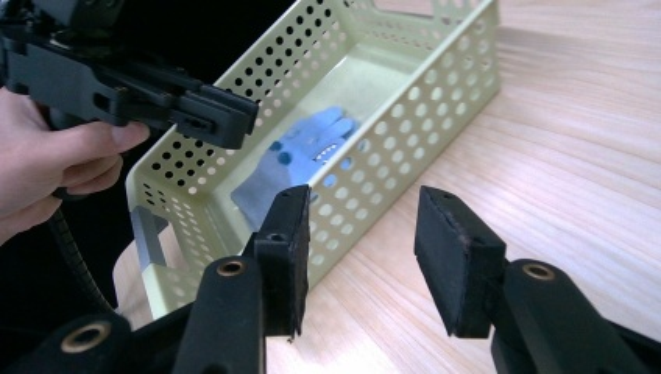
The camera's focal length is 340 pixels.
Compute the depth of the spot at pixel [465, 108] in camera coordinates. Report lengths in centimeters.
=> I'd say 25 cm.
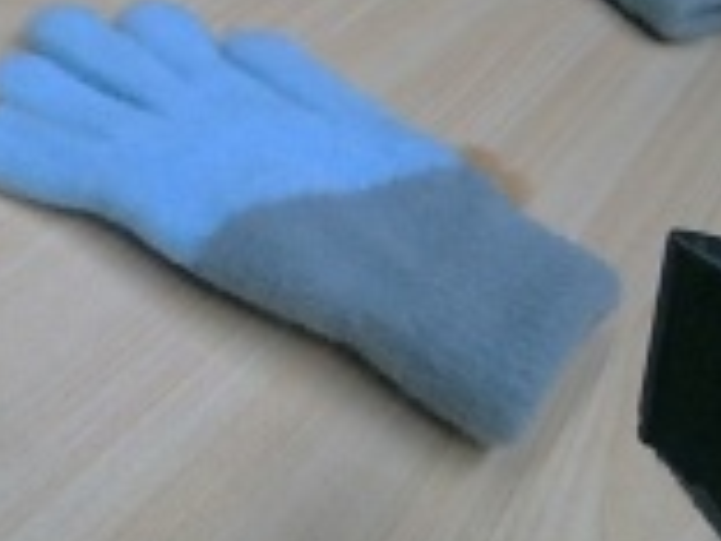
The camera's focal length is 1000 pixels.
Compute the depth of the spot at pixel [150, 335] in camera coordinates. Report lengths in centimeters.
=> I'd say 18 cm.
